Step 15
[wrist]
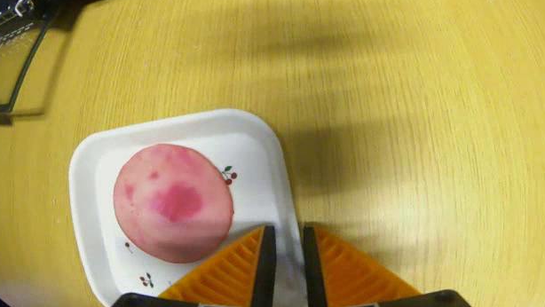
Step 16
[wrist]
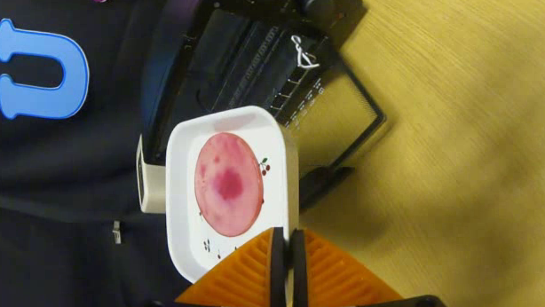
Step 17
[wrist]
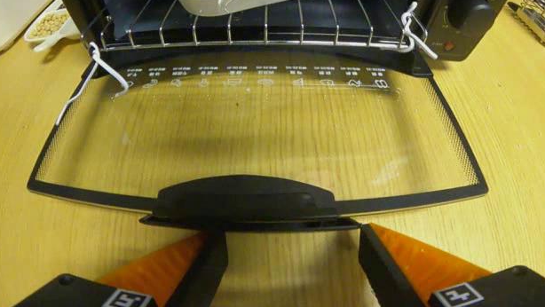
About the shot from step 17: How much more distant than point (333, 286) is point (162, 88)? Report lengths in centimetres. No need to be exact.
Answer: 6 cm
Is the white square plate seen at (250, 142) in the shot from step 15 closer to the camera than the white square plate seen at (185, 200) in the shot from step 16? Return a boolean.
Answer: true
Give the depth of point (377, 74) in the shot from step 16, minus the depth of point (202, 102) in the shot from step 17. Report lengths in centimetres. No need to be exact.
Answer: 9 cm
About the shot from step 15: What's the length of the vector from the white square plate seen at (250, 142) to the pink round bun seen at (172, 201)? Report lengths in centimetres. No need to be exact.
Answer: 7 cm
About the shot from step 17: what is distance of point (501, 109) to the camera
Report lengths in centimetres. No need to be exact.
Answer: 21 cm
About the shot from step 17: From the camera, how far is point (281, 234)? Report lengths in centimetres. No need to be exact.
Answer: 16 cm
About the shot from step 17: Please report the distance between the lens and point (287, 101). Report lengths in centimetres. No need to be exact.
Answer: 20 cm
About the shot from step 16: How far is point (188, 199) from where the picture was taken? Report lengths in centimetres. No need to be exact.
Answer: 23 cm
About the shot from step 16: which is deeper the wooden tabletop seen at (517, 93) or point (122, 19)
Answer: point (122, 19)
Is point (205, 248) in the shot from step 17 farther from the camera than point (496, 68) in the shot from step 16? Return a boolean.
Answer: false
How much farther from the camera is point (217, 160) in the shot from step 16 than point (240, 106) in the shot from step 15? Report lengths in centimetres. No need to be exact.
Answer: 3 cm
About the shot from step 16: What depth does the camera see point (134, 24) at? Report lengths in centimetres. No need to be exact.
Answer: 57 cm
